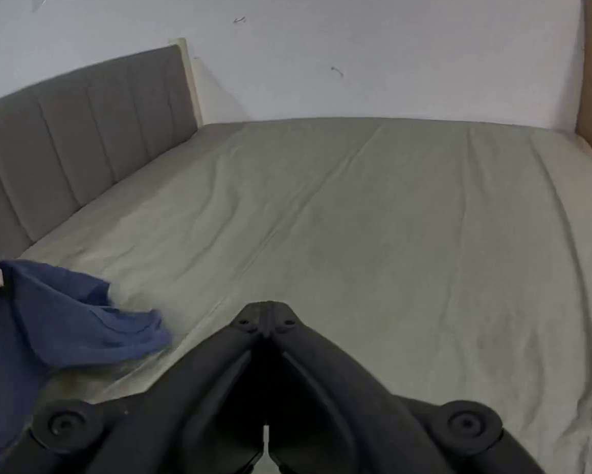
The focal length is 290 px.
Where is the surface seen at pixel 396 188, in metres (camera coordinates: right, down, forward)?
(0.197, -0.089, 0.542)

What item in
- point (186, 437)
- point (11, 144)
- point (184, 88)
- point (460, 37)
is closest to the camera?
point (186, 437)

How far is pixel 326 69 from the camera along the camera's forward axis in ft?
2.833

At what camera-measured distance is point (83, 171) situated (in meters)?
0.617

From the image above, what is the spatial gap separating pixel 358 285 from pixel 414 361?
12.4 cm

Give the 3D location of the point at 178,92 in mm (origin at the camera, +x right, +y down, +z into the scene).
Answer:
(-435, -526, 918)

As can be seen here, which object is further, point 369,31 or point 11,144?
point 369,31

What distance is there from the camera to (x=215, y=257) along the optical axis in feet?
1.453

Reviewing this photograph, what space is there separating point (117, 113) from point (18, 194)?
1.248 ft

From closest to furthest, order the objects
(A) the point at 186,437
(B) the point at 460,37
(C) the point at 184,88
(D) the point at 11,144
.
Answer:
(A) the point at 186,437
(D) the point at 11,144
(B) the point at 460,37
(C) the point at 184,88

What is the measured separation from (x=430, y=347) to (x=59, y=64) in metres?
2.057

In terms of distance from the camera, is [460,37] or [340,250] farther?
[460,37]

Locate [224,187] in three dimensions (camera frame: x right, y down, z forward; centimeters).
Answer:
(-16.1, -11.0, 62.8)

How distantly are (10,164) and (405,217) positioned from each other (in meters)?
0.821

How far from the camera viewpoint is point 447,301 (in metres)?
0.331

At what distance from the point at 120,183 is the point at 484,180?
36.81 inches

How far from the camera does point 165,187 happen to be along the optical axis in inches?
26.11

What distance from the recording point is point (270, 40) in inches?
33.05

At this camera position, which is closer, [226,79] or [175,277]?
[175,277]

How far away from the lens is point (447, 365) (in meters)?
0.267

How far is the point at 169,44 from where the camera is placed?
0.900 m

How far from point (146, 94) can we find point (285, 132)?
48.2cm

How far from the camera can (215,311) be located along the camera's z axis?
360 millimetres
